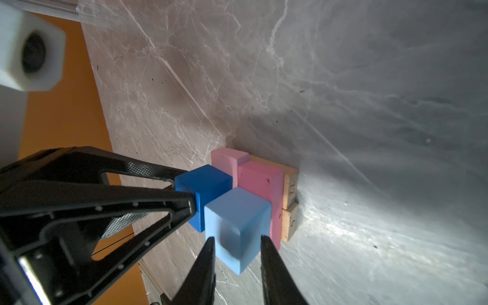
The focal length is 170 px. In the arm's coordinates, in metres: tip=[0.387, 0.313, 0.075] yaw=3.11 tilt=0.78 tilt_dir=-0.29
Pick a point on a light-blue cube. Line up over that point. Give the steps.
Light-blue cube: pixel (238, 208)
Where the gripper would land: (236, 245)
Gap right in the image ≈ -0.007 m
Gap up in the image ≈ 0.015 m
Image right, in the arm's axes = (cos(yaw), sin(yaw)) = (cos(3.11), sin(3.11)) = (-1.000, 0.032)
Image up, in the arm's axes = (-sin(yaw), cos(yaw)) = (-0.032, -1.000)
Move = gap right * image right + gap up * image up = -0.007 * (-1.000, 0.032) + 0.015 * (-0.032, -1.000) = (0.007, -0.015) m
New position = tip + move = (0.387, 0.313) + (0.007, -0.015) = (0.394, 0.298) m
Length of the move = sqrt(0.007^2 + (-0.015)^2) = 0.017 m
Lined up already (within 0.02 m)? 0.017 < 0.02, so yes
